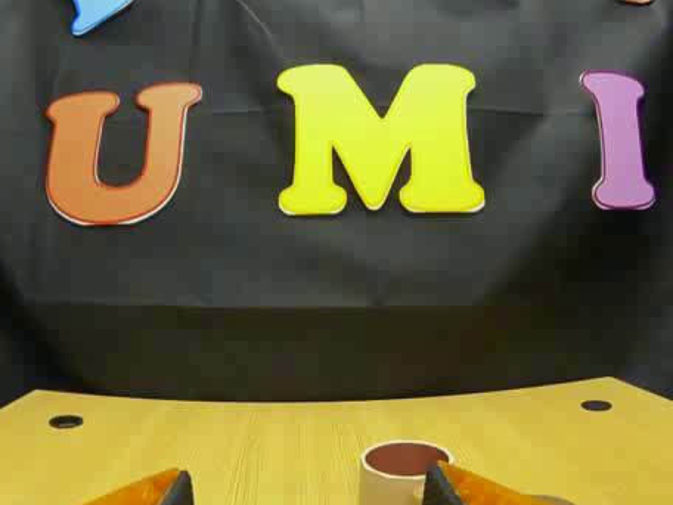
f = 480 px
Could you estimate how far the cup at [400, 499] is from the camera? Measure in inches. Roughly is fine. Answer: around 11 in
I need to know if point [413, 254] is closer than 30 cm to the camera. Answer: no
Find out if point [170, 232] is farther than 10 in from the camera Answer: yes
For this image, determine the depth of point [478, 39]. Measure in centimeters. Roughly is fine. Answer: around 76 cm
